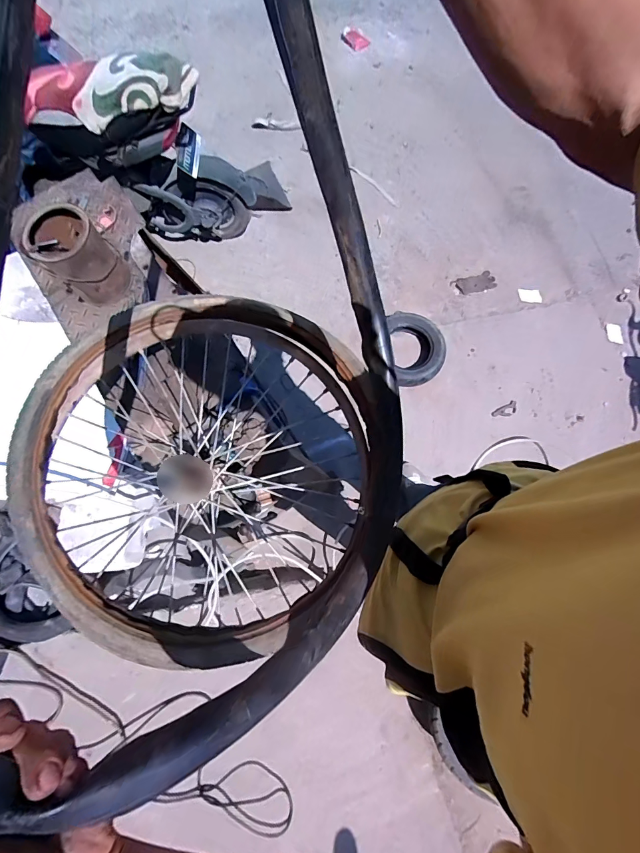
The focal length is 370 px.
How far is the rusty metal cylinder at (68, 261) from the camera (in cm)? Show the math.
Opposite edges: (25, 223), (131, 281)
Physical size ≈ 27.2 cm
Size in the image = √((131 − 25)² + (281 − 223)²) = 121 px
Distance from the camera = focal length × physical size ÷ size in the image = 370 × 27.2 ÷ 121 = 83.2 cm
